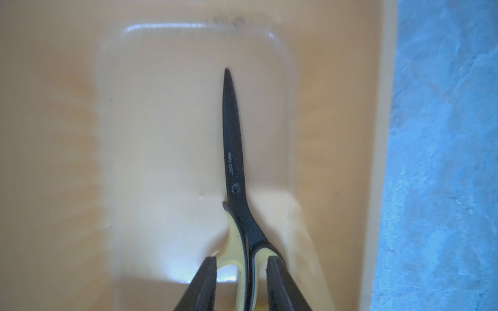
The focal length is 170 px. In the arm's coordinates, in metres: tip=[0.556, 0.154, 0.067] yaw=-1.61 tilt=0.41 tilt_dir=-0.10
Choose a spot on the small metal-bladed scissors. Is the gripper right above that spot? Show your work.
Small metal-bladed scissors: pixel (246, 251)
Where the gripper would land: (242, 234)
Offset right in the image ≈ 0.003 m
Offset up in the image ≈ -0.012 m
Image right, in the arm's axes = (cos(yaw), sin(yaw)) = (cos(-1.61), sin(-1.61)) = (-0.039, -0.999)
Image up, in the arm's axes = (-sin(yaw), cos(yaw)) = (0.999, -0.039)
Move = offset right × image right + offset up × image up = 0.003 × (-0.039, -0.999) + (-0.012) × (0.999, -0.039) = (-0.012, -0.003) m
Target = tip + move = (0.556, 0.154) + (-0.012, -0.003) = (0.544, 0.151) m
Length of the move = √((-0.012)² + (-0.003)²) = 0.012 m
Lined up (within 0.02 m)? 0.012 < 0.02, so yes
